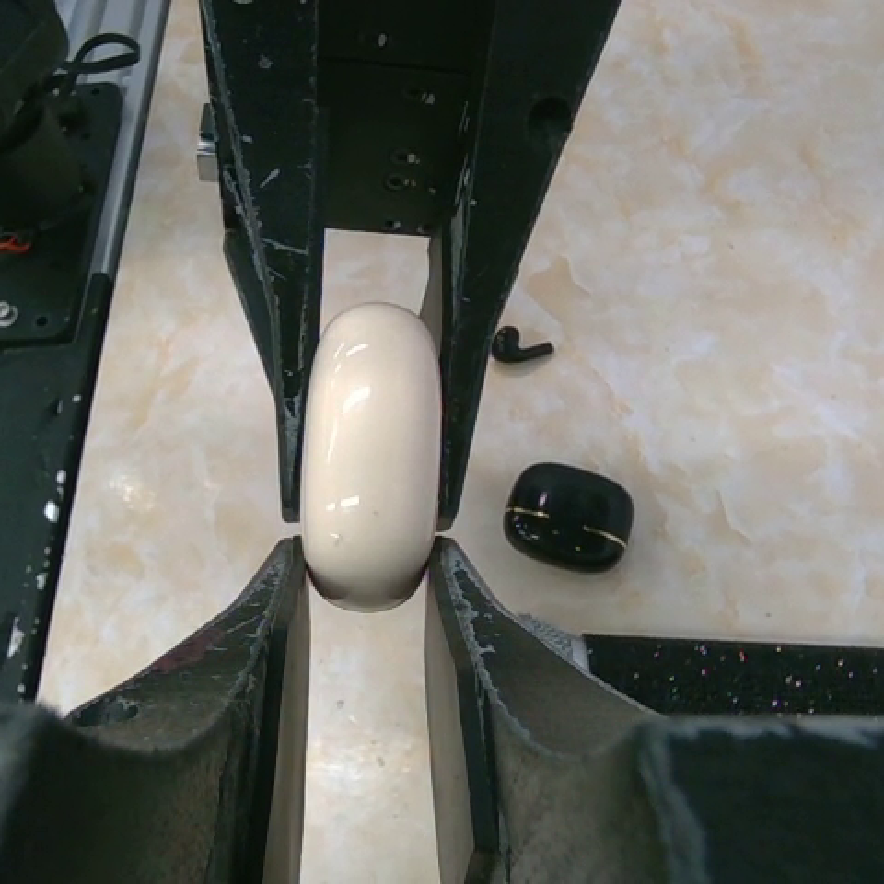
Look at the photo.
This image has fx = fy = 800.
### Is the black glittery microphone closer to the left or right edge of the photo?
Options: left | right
right

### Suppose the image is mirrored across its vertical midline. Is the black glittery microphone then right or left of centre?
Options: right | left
left

